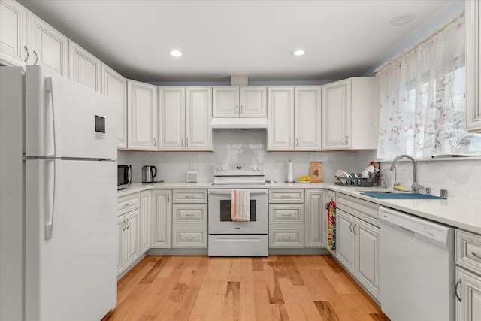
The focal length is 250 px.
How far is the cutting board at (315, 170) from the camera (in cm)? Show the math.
Edges: (316, 161), (316, 182)
Physical size ≈ 33.0 cm
Size in pixels = 182 − 161 = 21 px
Depth = focal length × physical size / size in pixels = 250 × 33.0 / 21 = 392.9 cm
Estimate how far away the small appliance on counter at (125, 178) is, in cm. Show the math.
Edges: (123, 164), (123, 188)
Physical size ≈ 31.8 cm
Size in pixels = 188 − 164 = 24 px
Depth = focal length × physical size / size in pixels = 250 × 31.8 / 24 = 331.2 cm
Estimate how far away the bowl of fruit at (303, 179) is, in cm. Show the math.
Edges: (296, 179), (311, 179)
Physical size ≈ 22.0 cm
Size in pixels = 311 − 296 = 15 px
Depth = focal length × physical size / size in pixels = 250 × 22.0 / 15 = 366.7 cm
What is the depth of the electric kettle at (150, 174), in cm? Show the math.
Edges: (149, 165), (149, 182)
Physical size ≈ 26.2 cm
Size in pixels = 182 − 165 = 17 px
Depth = focal length × physical size / size in pixels = 250 × 26.2 / 17 = 385.3 cm
